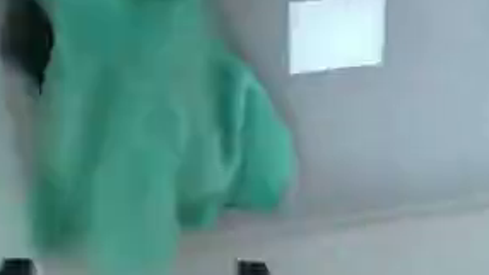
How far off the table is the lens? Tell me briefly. The camera is at 27.9 centimetres.
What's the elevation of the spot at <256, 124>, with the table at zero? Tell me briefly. It's 2.6 centimetres up.
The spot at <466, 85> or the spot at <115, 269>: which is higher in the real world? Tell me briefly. It's the spot at <115, 269>.
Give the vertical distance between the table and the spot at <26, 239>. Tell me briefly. It's 1.7 centimetres up.
